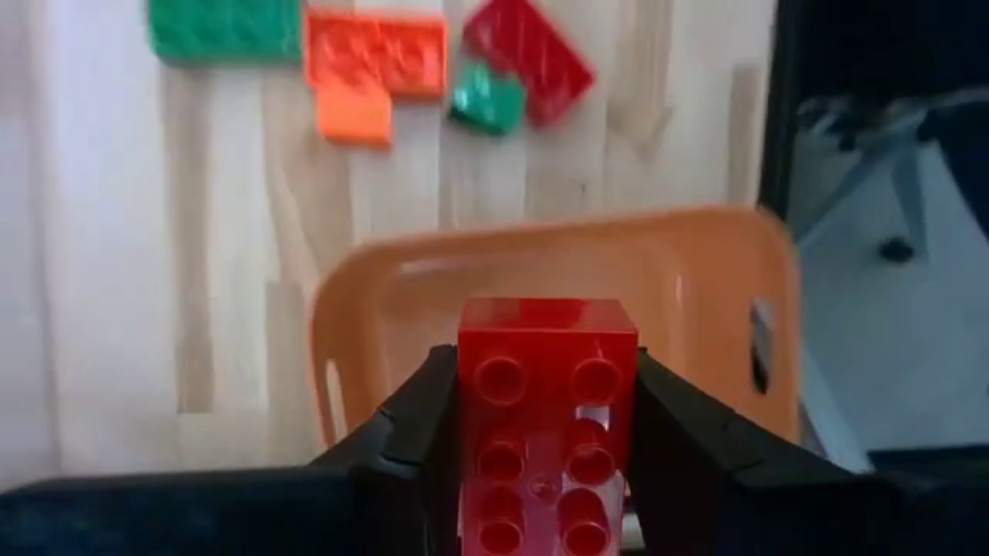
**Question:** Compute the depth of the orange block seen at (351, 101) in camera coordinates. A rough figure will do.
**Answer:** Approximately 22 centimetres.

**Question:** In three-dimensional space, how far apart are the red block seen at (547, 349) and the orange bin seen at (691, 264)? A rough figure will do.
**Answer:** Approximately 21 centimetres.

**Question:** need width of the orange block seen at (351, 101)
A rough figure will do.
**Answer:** Approximately 3 centimetres.

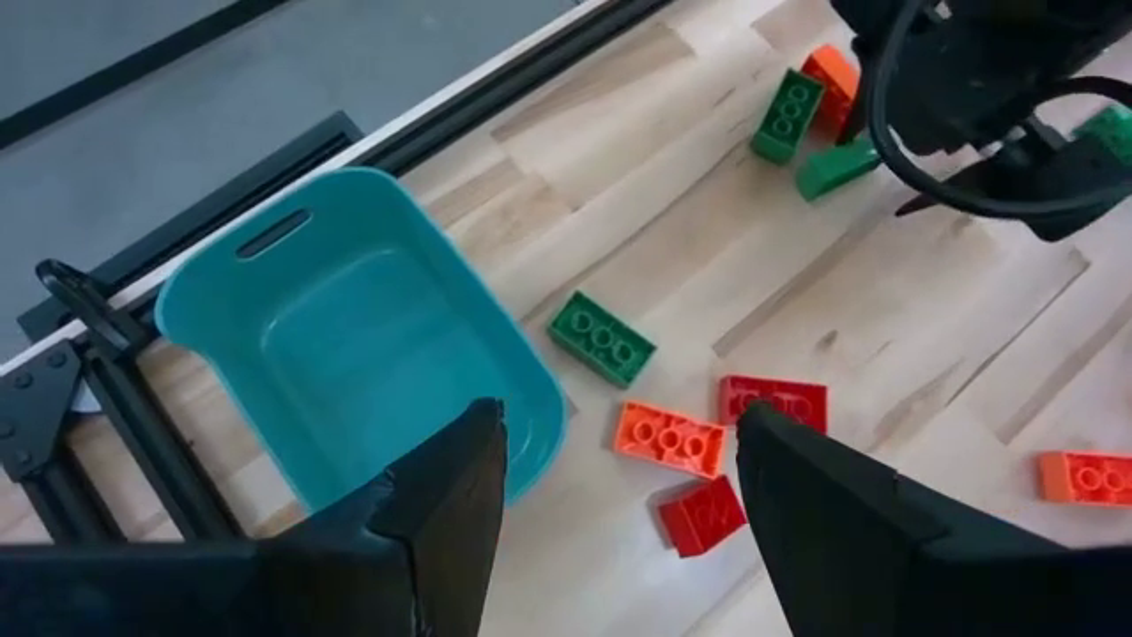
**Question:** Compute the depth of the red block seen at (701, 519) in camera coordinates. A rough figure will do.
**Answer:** Approximately 34 centimetres.

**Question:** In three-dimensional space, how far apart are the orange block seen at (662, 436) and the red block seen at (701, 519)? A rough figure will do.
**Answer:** Approximately 5 centimetres.

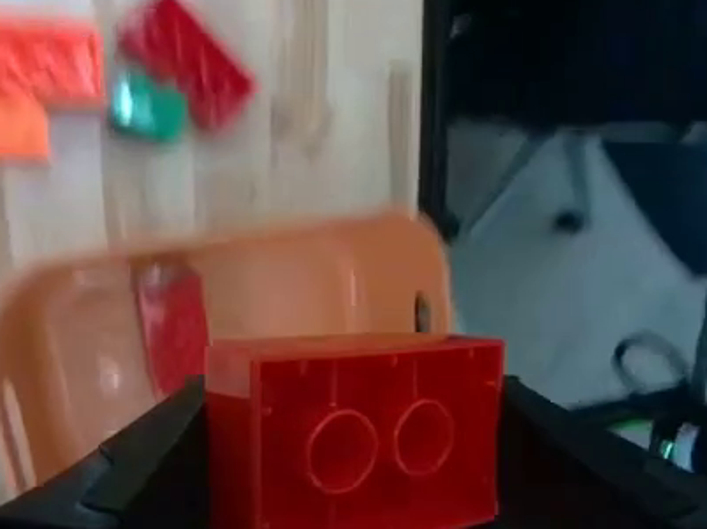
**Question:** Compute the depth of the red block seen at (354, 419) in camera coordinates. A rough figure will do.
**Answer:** Approximately 9 centimetres.

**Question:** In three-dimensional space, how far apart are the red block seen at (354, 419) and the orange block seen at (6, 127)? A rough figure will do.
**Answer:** Approximately 22 centimetres.

